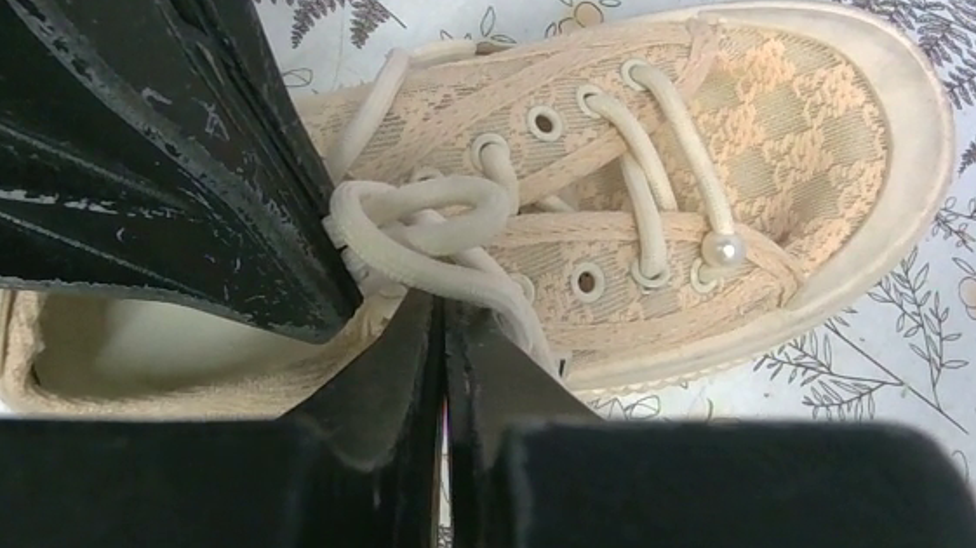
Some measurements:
claw tip to the shoe distance = 0.06 metres
